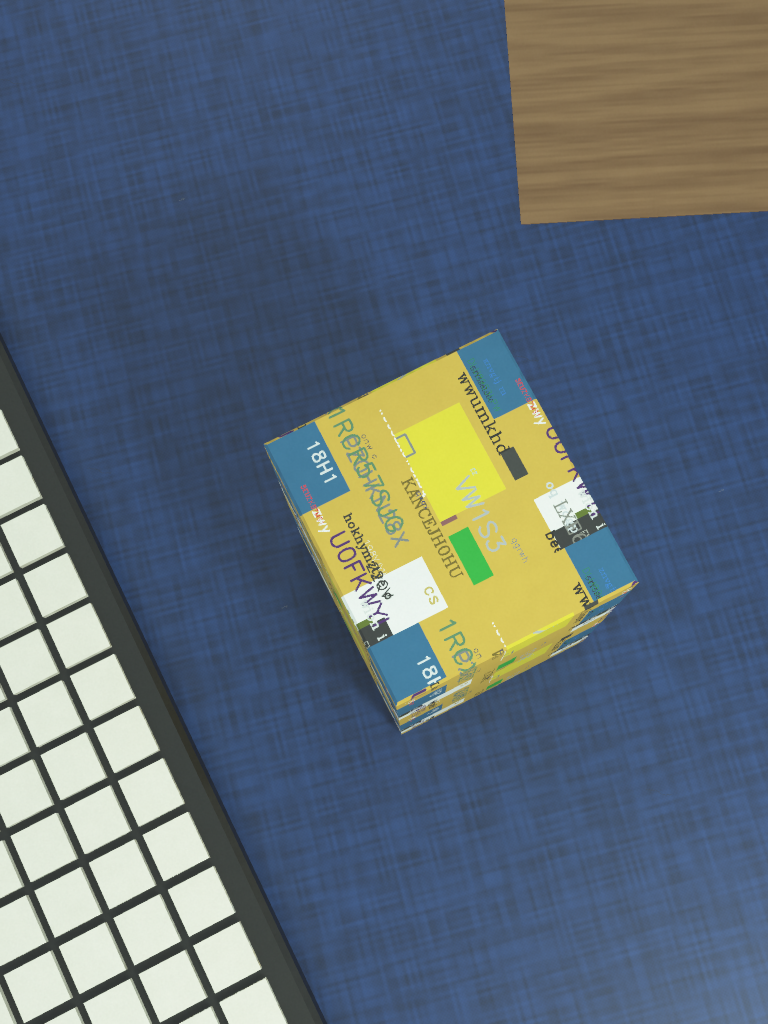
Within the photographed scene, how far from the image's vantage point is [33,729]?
0.450 metres

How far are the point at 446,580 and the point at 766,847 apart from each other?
17.6 centimetres

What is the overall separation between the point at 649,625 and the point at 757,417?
0.084m

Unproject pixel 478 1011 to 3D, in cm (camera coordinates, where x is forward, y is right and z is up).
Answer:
(44.4, 3.0, -16.1)

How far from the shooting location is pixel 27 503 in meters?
0.467

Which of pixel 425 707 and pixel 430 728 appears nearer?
pixel 425 707

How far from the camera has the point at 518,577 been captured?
35.1cm

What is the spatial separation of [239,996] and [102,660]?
115 millimetres

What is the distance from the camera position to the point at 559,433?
485mm

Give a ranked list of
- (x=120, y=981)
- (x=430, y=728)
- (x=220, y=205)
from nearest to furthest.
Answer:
(x=120, y=981), (x=430, y=728), (x=220, y=205)

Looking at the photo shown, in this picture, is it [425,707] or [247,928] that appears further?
[247,928]

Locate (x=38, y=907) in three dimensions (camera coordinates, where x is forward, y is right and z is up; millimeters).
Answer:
(441, -110, -126)

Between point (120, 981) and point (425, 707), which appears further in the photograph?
point (120, 981)

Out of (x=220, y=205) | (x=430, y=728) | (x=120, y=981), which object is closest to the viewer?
(x=120, y=981)

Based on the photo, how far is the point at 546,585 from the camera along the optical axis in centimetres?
35.1

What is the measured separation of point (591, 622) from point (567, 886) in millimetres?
102

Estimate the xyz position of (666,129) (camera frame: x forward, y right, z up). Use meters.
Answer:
(0.508, 0.104, 0.141)

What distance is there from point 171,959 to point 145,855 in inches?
1.31

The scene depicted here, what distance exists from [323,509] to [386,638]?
37mm

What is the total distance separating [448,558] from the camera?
353mm

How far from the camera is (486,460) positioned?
1.175 ft

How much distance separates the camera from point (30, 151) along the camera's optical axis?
513 mm

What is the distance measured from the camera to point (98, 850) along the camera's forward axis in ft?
1.456
